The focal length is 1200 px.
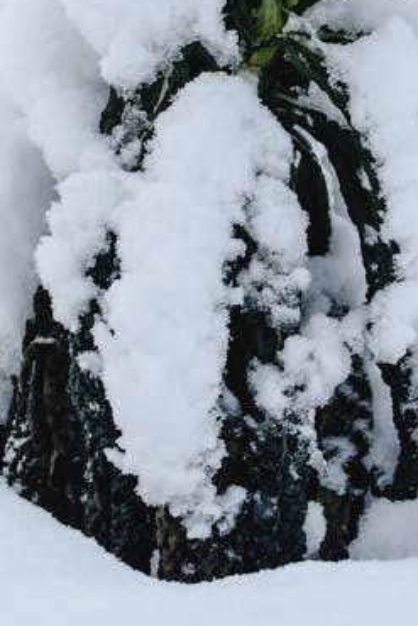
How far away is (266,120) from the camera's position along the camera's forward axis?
147 cm

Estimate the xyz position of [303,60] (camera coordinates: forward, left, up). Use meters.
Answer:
(1.43, -0.11, 0.31)

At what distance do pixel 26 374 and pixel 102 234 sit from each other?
24 centimetres

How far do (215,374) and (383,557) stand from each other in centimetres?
35

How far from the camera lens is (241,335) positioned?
1462 millimetres

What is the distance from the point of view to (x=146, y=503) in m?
1.43

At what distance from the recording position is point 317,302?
5.15 ft

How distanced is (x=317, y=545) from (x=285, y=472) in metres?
0.13

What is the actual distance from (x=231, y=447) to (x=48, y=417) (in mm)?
257

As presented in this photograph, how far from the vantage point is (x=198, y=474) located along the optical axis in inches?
55.4

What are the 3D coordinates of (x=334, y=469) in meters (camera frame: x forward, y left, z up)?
(1.60, -0.16, -0.21)

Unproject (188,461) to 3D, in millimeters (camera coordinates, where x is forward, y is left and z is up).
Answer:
(1405, 23, -171)

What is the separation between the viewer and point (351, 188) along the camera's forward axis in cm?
152

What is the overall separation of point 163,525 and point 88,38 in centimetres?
60

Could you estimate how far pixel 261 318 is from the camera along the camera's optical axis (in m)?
1.45

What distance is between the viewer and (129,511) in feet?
4.76

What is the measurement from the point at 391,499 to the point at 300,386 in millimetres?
249

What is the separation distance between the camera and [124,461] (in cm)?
142
